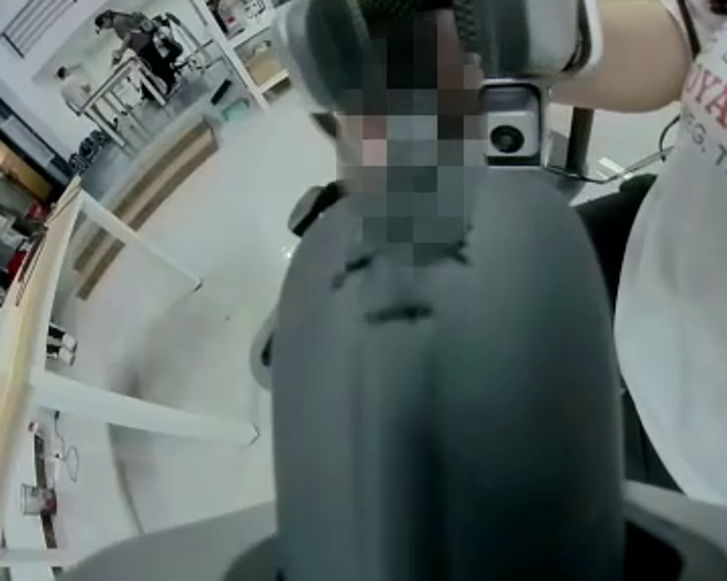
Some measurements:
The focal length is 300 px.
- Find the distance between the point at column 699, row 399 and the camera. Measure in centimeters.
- approx. 12.3 cm
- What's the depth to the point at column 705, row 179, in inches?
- approx. 4.4 in
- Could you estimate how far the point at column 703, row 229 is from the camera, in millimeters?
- approx. 120 mm
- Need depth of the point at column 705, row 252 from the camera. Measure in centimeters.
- approx. 11.9 cm
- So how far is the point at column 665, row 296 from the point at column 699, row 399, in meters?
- approx. 0.090 m
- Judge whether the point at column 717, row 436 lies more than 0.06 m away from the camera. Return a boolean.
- true
